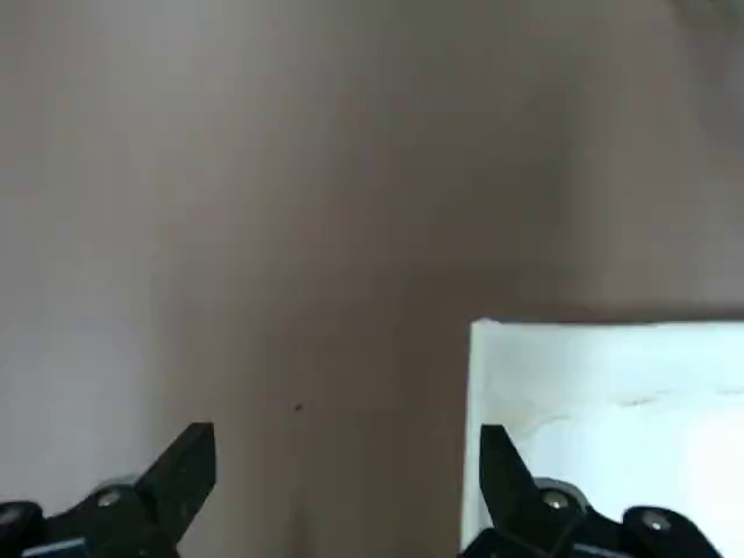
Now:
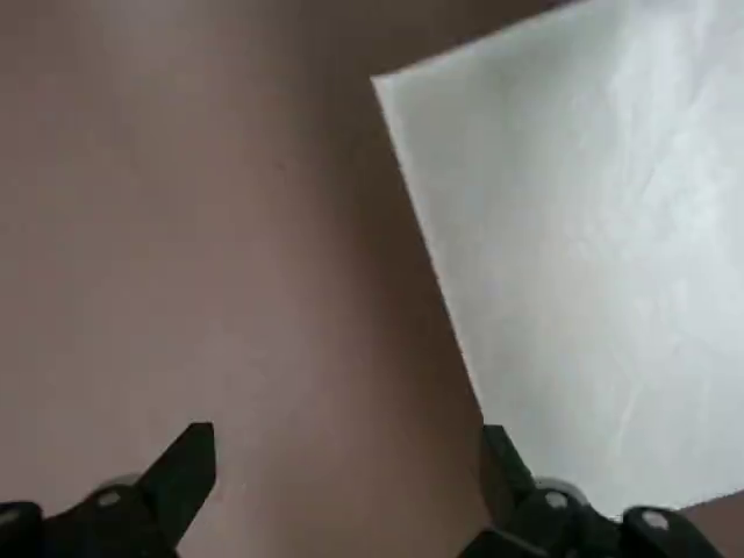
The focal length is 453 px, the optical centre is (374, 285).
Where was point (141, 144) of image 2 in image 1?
[51, 257]
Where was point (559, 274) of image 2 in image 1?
out of view
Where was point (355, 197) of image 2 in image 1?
[374, 457]
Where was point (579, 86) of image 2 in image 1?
[712, 404]
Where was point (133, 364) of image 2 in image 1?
out of view
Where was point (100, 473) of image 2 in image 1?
out of view
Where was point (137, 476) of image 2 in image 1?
on the gripper
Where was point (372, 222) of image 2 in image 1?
[386, 504]
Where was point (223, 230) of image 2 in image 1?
[138, 447]
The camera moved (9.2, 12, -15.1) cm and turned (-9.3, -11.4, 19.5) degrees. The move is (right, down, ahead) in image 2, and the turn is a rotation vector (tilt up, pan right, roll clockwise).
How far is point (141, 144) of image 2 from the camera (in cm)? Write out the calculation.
Match in image 1: (51, 257)
Lens distortion: small
Corrected for the turn = (51, 257) rotated by (9.3, 11.4, -19.5) degrees = (166, 275)
Parallax in y = 275 - 144 = 131 px
Pixels from centre = 275 - 285 = -10 px
Depth = (focal length * move down - pixels from centre * move ahead) / parallax = (453 * 12 - (-10) * (-15.1)) / 131 = (5436 - 151) / 131 = 5285 / 131 = 40.3 cm
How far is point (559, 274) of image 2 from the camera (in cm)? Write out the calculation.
Match in image 1: out of view, so can't triangulate
Depth ~ 40.6 cm
